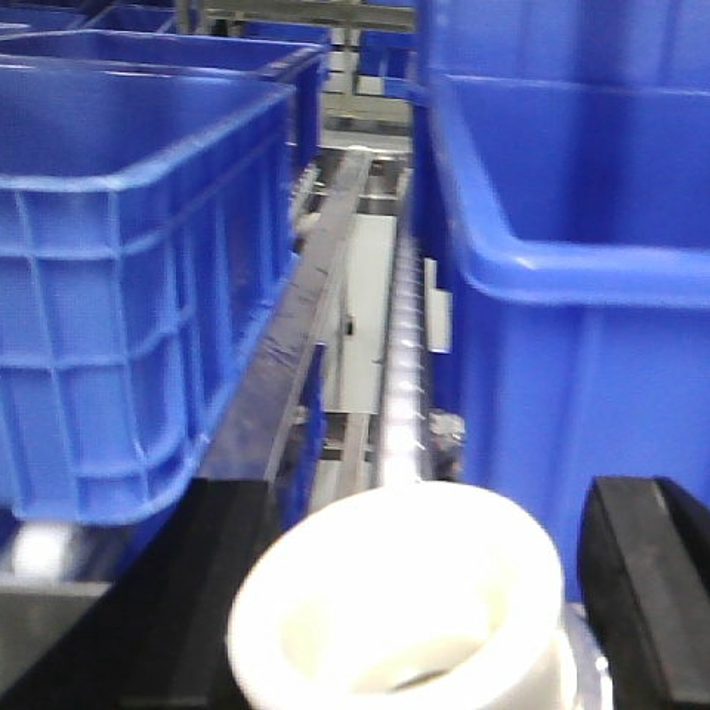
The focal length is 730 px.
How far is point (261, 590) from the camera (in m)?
0.088
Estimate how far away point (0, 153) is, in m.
0.681
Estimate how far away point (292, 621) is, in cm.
8.7
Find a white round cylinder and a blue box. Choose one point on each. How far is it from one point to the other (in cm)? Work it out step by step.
White round cylinder: at (414, 598), depth ≈ 10.8 cm
Blue box: at (124, 258), depth ≈ 31.3 cm
Gap across the image ≈ 14.3 cm
Depth gap = 31.3 - 10.8 = 20.5 cm
Total distance = sqrt(gap across the image^2 + depth gap^2) = sqrt(14.3^2 + 20.5^2) = 25.0 cm
